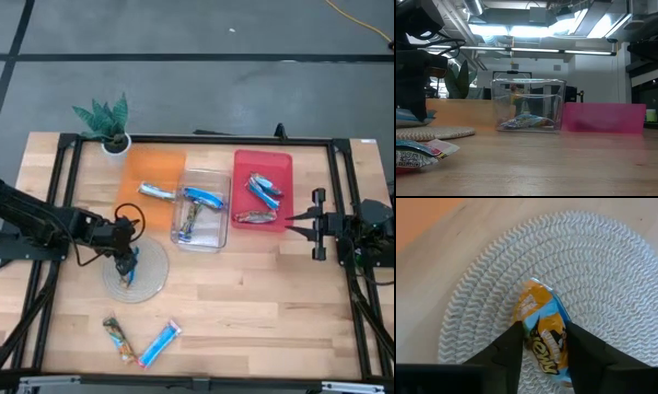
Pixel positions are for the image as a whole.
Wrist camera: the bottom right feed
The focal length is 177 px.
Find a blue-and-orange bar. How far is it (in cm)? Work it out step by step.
Pixel: (547, 329)
Endpoints: (528, 348), (570, 319)
Span in the image = √((570 - 528)² + (348 - 319)²) = 51 px
Real span ≈ 2.9 cm
Distance from the camera = focal length · real span / span in the image = 177 · 2.9 / 51 = 10.1 cm
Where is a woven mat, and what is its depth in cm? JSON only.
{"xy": [616, 280], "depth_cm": 14.3}
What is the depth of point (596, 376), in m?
0.063
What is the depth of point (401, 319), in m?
0.106
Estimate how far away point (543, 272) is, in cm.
12.8
